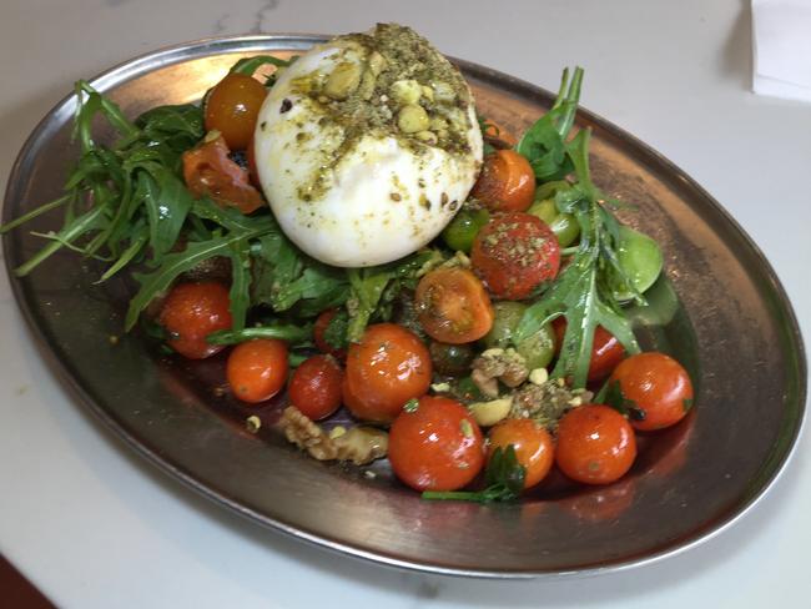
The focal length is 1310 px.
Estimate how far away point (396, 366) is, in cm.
38.6
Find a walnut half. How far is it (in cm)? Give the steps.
Position in the image: (337, 446)
Opposite edges: (282, 427), (386, 452)
Span in pixels = sqrt((386 - 282)^2 + (452 - 427)^2) = 107 px
Real span ≈ 3.1 cm
Depth = focal length * real span / span in pixels = 1310 * 3.1 / 107 = 38.0 cm
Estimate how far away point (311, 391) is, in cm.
39.5
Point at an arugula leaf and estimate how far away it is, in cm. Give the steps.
Position in the image: (583, 280)
Opposite edges: (575, 387), (588, 130)
Span in pixels = sqrt((588 - 575)^2 + (387 - 130)^2) = 257 px
Real span ≈ 8.1 cm
Depth = focal length * real span / span in pixels = 1310 * 8.1 / 257 = 41.3 cm
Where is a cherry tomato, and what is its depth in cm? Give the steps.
Position in the image: (386, 372)
Opposite edges: (361, 418), (407, 330)
Span in pixels = sqrt((407 - 361)^2 + (418 - 330)^2) = 99 px
Real span ≈ 3.0 cm
Depth = focal length * real span / span in pixels = 1310 * 3.0 / 99 = 39.7 cm
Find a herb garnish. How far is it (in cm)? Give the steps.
Position in the image: (494, 481)
Opposite edges: (423, 498), (524, 467)
Span in pixels = sqrt((524 - 423)^2 + (498 - 467)^2) = 106 px
Real span ≈ 3.0 cm
Depth = focal length * real span / span in pixels = 1310 * 3.0 / 106 = 37.1 cm
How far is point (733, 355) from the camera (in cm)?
41.9
